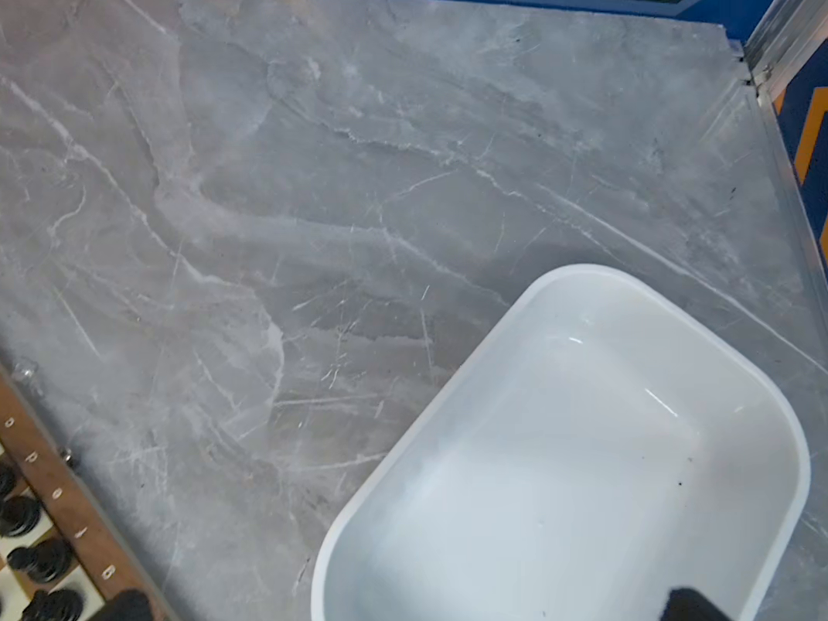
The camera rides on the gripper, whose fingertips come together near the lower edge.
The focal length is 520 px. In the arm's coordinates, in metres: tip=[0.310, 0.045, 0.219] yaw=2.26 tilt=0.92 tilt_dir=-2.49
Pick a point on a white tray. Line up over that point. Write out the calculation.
White tray: pixel (564, 274)
Spot straight below the gripper: (384, 600)
Gap right in the picture: about 0.099 m
Gap up in the picture: about 0.153 m
Picture right, in the arm's axes = (cos(yaw), sin(yaw)) = (cos(2.26), sin(2.26)) = (-0.636, 0.772)
Picture up, in the arm's axes = (-sin(yaw), cos(yaw)) = (-0.772, -0.636)
Move = gap right * picture right + gap up * picture up = 0.099 * (-0.636, 0.772) + 0.153 * (-0.772, -0.636) = (-0.181, -0.021) m
Target = tip + move = (0.310, 0.045) + (-0.181, -0.021) = (0.129, 0.024) m
Distance to move = sqrt((-0.181)^2 + (-0.021)^2) = 0.182 m
Lined up already (within 0.02 m)? 0.182 >= 0.02, so no
